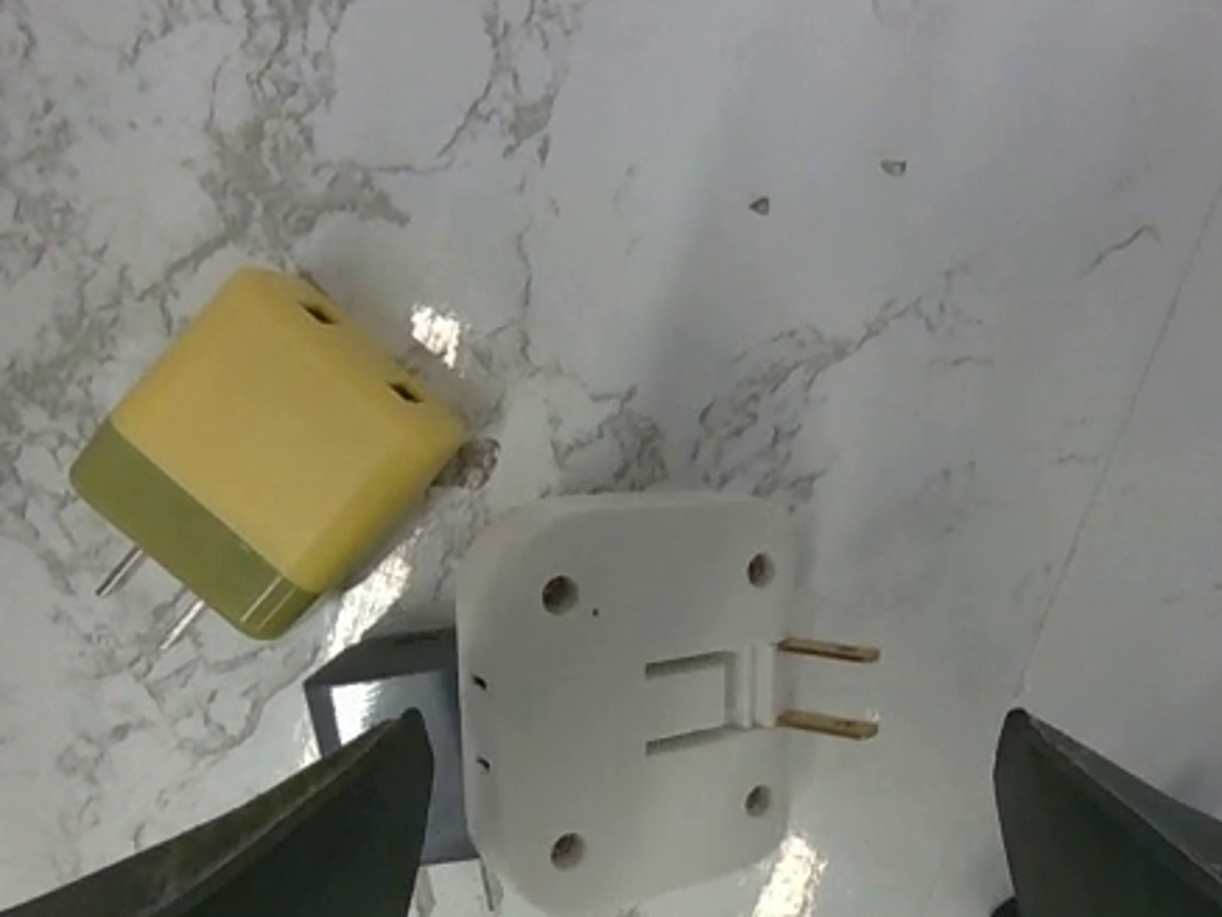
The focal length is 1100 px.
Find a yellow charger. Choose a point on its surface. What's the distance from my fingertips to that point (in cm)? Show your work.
Where the fingertips would meet: pixel (708, 751), depth ~ 14.9 cm
Yellow charger: pixel (275, 443), depth ~ 16.3 cm
Forward = object depth - fingertip depth = 16.3 - 14.9 = 1.4 cm
Right of the fingertips ~ -6.5 cm
Down from the fingertips ~ -4.4 cm
Straight-line distance = sqrt(forward**2 + right**2 + down**2) = sqrt(1.4**2 + (-6.5)**2 + (-4.4)**2) = 8.0 cm
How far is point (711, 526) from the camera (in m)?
0.18
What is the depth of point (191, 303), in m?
0.18
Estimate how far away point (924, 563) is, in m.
0.19
